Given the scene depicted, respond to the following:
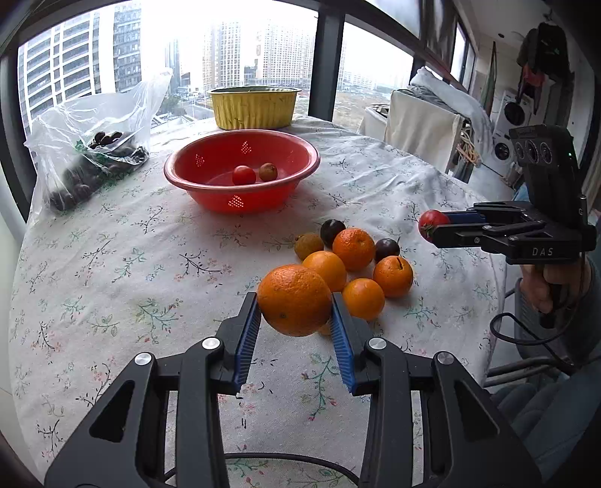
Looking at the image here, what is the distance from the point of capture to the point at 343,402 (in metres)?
0.131

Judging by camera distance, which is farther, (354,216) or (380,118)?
(380,118)

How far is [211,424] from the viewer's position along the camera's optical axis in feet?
0.145

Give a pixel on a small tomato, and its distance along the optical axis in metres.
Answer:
(243, 175), 0.291 metres

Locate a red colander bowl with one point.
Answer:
(240, 199)

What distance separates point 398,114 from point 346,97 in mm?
378

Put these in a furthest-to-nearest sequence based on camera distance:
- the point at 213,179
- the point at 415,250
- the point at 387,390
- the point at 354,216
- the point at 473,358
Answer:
1. the point at 213,179
2. the point at 354,216
3. the point at 415,250
4. the point at 473,358
5. the point at 387,390

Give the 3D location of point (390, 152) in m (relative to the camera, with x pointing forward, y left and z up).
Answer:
(0.479, -0.225, 0.204)

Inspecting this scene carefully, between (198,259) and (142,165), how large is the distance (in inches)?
11.99

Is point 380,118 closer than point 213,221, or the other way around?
point 213,221

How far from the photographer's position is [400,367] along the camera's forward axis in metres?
0.064

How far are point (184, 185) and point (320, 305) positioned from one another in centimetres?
17.9

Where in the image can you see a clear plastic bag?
[94,150]

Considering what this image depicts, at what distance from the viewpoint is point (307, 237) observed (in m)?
0.216

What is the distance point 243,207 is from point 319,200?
0.345ft

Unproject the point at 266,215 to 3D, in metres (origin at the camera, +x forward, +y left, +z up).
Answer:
(0.271, 0.032, 0.030)

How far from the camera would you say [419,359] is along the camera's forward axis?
7.1 cm

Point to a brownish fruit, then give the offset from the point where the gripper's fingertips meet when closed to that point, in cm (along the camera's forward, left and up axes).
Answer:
(268, 172), offset (17.8, 3.5, 12.9)

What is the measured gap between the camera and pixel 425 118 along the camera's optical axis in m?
0.759

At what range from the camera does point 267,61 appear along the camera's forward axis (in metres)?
0.675

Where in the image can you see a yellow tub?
(255,107)

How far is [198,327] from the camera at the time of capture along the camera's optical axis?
0.162 meters
